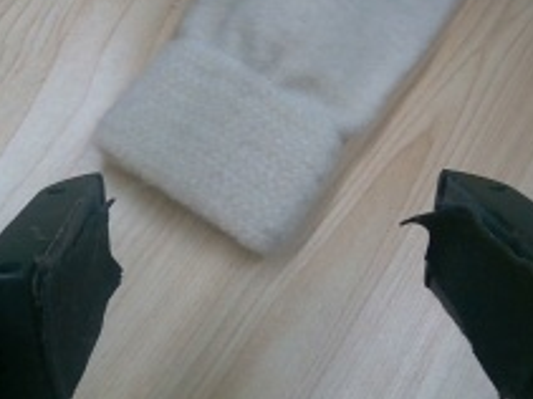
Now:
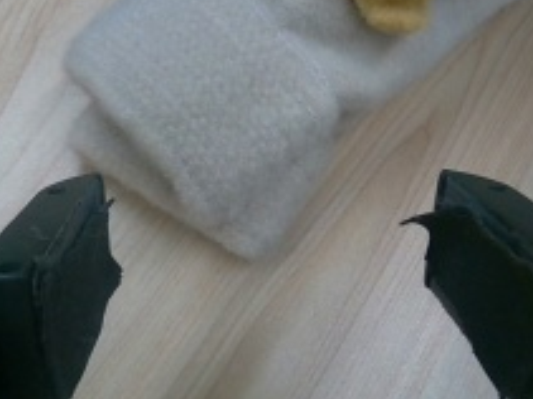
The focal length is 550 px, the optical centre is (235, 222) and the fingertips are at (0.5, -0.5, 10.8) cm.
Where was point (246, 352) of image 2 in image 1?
[258, 341]
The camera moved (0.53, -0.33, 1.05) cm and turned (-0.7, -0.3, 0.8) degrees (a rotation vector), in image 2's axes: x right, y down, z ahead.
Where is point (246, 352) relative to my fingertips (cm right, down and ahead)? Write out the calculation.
Same point in image 1: (258, 341)
Lens distortion: small
Corrected for the turn = (258, 341) rotated by (0.7, 0.3, -0.8) degrees = (262, 334)
Shift in y = 334 − 352 = -18 px
Pixels from centre = 334 − 222 = 112 px
Depth = (focal length × move down − pixels from centre × move ahead) ÷ shift = (550 × (-0.33) − 112 × 1.05) ÷ (-18) = (-181.5 − 117.6) ÷ (-18) = -299.1 ÷ (-18) = 16.6 cm
Right of the camera = (x − centre x) × depth ÷ focal length = (246 − 235) × 16.6 ÷ 550 = 0.3 cm
Down from the camera = (y − centre y) × depth ÷ focal length = (352 − 222) × 16.6 ÷ 550 = 3.9 cm
Offset = (right, down, depth) − fingertips = (0.3, 3.9, 16.6) − (0.5, -0.5, 10.8) = (-0.2, 4.4, 5.8) cm
Between the fingers? no
